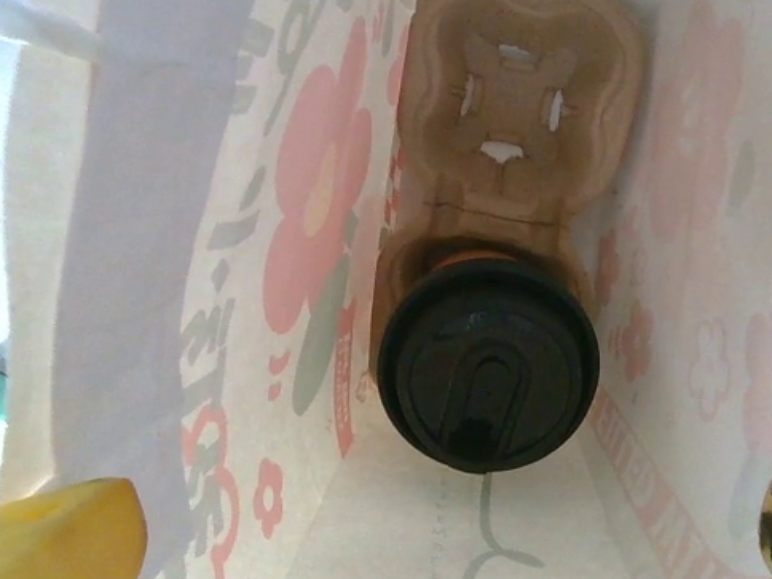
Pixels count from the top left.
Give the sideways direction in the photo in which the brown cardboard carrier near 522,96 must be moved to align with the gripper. left
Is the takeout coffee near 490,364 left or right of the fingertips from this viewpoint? right
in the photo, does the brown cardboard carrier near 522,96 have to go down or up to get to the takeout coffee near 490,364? down
